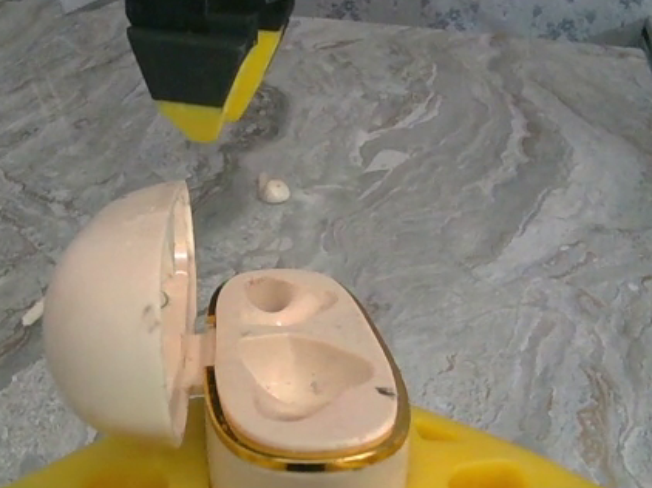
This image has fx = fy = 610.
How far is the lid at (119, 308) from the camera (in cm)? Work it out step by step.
True size: about 2.6 cm
Edge pixels: (119, 199), (119, 433)
Apparent size = 433 - 199 = 234 px
Depth = focal length * true size / apparent size = 610 * 2.6 / 234 = 6.8 cm
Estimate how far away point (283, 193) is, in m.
0.387
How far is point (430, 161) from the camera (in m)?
0.419
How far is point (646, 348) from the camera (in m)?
0.298
